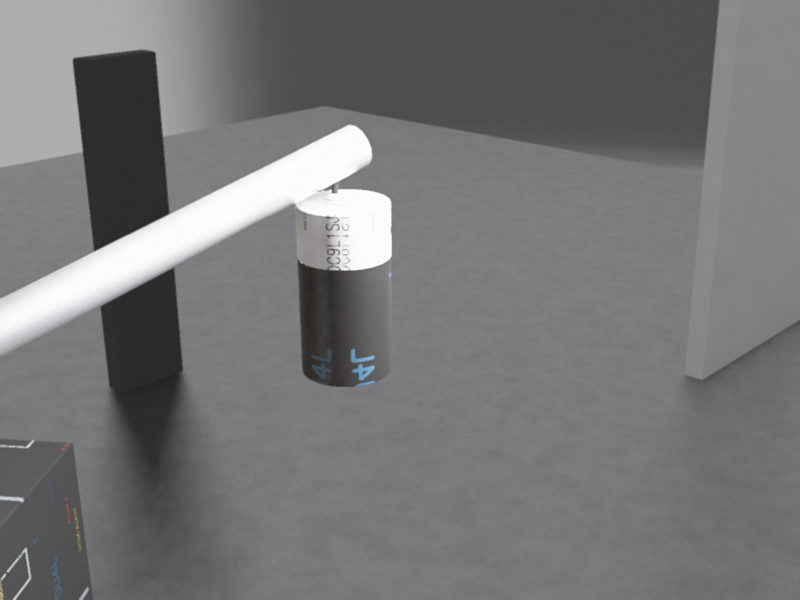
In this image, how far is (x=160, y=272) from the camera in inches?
10.36

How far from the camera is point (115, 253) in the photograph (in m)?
0.26

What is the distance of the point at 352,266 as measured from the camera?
28.8 centimetres

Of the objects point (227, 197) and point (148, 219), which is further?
point (148, 219)

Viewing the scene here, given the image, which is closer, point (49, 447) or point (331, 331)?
point (331, 331)

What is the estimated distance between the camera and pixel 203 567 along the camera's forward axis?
2101mm

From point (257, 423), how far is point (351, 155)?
2.43 metres

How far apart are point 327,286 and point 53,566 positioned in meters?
0.34

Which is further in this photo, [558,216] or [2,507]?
[558,216]

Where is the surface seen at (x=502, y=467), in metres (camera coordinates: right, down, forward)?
(0.233, 0.380, 2.456)

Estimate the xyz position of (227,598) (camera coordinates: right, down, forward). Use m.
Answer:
(-0.320, 0.554, 2.008)

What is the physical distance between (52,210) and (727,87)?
2.92 m

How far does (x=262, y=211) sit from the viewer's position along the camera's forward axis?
27.6cm

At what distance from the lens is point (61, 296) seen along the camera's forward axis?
0.25 m

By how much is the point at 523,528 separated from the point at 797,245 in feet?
4.65

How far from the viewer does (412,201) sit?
14.987 ft

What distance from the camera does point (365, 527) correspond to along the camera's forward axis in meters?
2.23

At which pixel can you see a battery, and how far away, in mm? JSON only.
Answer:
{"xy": [345, 287], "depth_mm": 290}
